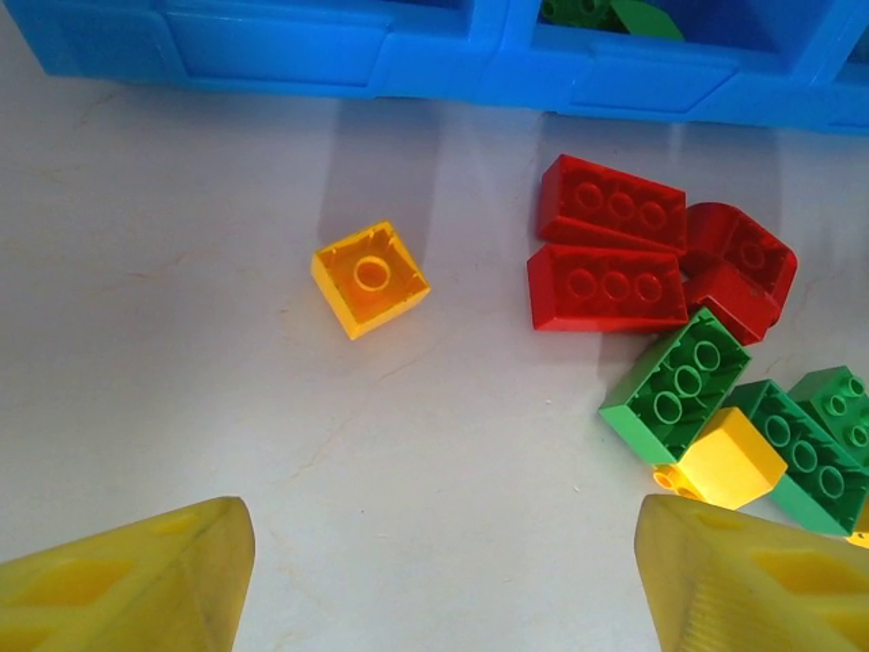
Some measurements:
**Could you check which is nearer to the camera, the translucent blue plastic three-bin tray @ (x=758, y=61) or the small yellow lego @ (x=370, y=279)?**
The small yellow lego, it seems.

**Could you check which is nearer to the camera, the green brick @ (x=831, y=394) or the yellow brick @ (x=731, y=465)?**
The yellow brick, it seems.

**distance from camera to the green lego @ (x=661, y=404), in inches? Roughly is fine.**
Maybe 8 inches.

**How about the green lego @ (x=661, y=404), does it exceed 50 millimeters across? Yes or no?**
no

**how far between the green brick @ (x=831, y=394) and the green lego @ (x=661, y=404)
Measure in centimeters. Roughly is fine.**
~9 centimeters

